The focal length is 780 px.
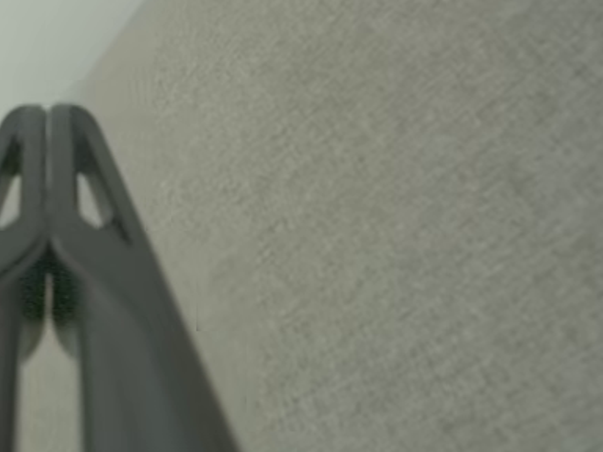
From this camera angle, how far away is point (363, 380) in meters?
0.232

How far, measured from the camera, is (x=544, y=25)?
22.3 cm

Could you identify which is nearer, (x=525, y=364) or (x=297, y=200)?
(x=525, y=364)

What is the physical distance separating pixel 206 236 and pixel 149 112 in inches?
3.99

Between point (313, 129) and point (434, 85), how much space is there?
0.156 feet

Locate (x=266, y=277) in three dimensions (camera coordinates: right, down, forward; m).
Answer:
(-0.012, 0.017, 0.270)

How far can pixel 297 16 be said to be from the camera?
1.007ft

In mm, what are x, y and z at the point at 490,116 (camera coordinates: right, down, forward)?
(48, -30, 226)

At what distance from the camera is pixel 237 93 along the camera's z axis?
320 mm

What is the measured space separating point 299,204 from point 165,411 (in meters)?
0.206

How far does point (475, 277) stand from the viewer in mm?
217

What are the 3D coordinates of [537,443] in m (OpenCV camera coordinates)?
(0.047, 0.045, 0.197)

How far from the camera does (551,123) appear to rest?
0.702ft

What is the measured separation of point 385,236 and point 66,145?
158 mm

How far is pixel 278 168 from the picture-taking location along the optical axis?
0.284 m

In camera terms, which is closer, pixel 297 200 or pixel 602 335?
pixel 602 335

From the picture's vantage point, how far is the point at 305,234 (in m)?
0.263

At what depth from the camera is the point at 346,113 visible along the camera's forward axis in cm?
26.7

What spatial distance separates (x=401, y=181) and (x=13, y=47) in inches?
20.52

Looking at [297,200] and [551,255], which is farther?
[297,200]

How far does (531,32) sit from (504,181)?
0.135ft
